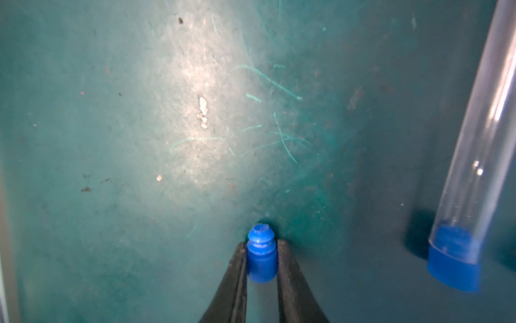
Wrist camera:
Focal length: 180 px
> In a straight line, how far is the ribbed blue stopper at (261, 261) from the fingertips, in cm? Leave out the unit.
1
